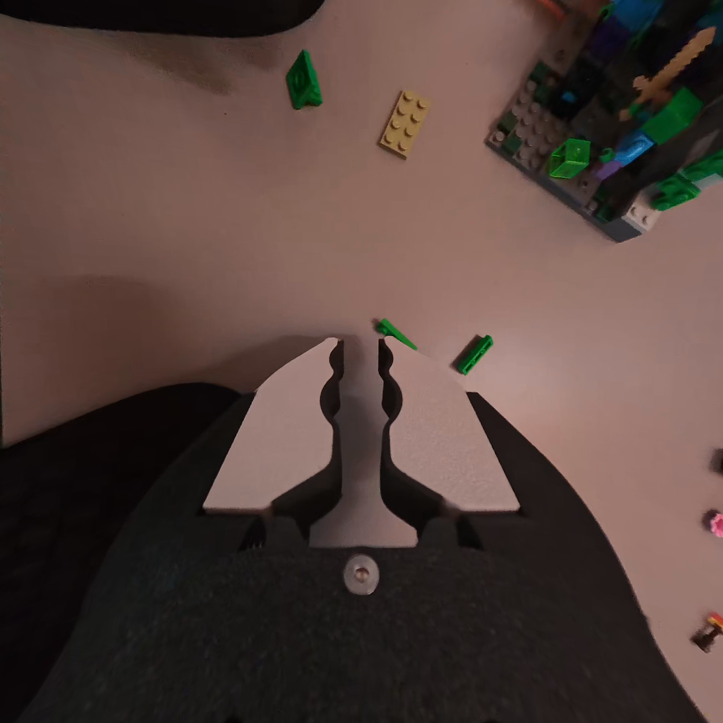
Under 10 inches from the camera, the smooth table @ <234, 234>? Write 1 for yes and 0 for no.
1

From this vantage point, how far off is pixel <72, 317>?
Depth: 5.9 inches.

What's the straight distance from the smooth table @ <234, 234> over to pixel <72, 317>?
Around 3.5 inches, point to point.

